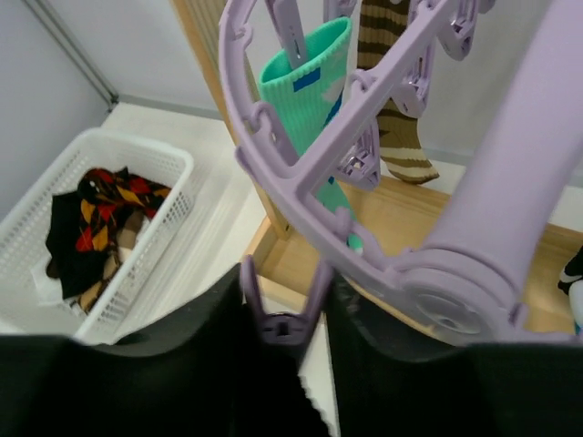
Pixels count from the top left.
the mint-green sock left-right relation to gripper ... right
fingertips to the mint-green sock along approach axis (cm) ... 15
